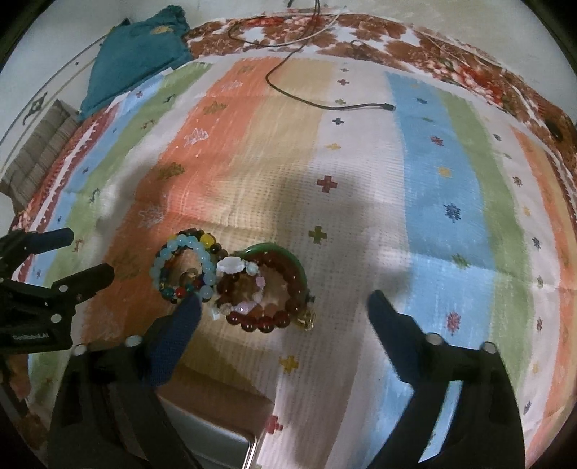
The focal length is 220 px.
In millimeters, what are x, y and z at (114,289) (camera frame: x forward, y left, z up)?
(182, 188, -58)

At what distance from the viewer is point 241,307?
0.160m

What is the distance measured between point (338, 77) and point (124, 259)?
426mm

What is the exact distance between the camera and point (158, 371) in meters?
0.062

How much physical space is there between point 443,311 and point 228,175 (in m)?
0.256

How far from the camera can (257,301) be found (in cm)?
17.1

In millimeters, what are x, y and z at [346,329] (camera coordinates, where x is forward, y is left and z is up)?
(160, -46, -74)

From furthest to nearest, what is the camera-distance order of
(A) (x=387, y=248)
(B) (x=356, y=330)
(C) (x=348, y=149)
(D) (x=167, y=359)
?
(C) (x=348, y=149)
(A) (x=387, y=248)
(B) (x=356, y=330)
(D) (x=167, y=359)

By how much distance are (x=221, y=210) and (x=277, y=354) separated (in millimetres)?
146

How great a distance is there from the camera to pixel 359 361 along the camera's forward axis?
0.148m

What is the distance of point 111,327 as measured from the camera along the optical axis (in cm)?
16.4

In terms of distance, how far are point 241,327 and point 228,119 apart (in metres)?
0.269

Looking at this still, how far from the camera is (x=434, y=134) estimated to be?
0.243m

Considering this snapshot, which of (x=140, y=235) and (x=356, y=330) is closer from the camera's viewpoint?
(x=356, y=330)

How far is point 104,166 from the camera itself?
277 mm

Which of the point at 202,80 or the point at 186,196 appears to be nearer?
the point at 186,196

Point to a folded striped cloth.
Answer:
(39, 158)

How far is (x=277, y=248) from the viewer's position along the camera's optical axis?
0.191 metres
